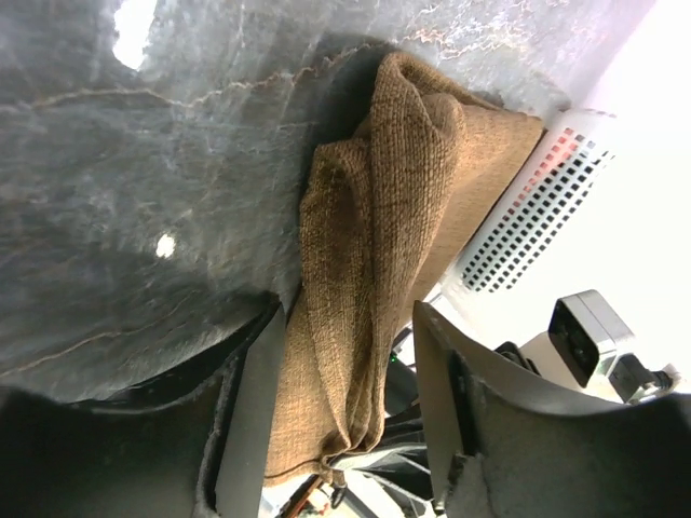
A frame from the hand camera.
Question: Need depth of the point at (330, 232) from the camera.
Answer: 11.6 cm

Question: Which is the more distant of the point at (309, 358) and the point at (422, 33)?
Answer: the point at (309, 358)

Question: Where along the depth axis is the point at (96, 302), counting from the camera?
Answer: 7.8 cm

